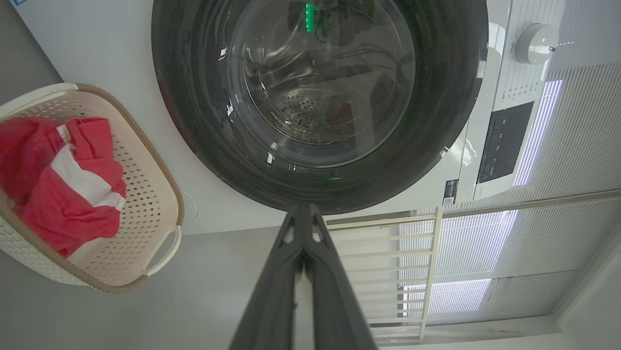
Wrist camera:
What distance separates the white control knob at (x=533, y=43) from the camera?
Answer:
Somewhere near 31.3 cm.
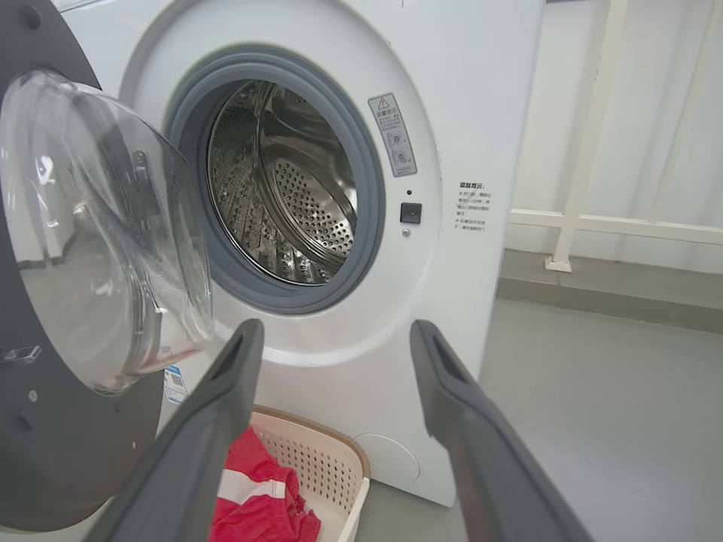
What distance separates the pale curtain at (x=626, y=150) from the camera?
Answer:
Somewhere near 102.6 cm.
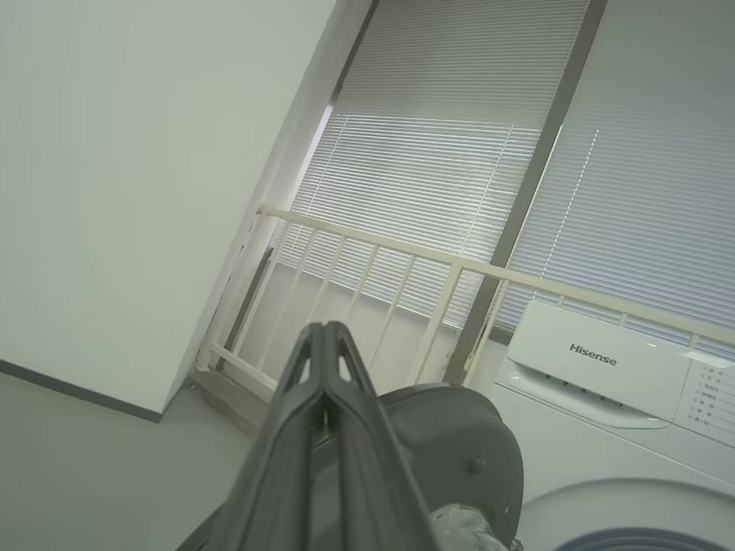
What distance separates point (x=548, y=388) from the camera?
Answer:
Somewhere near 48.1 cm.
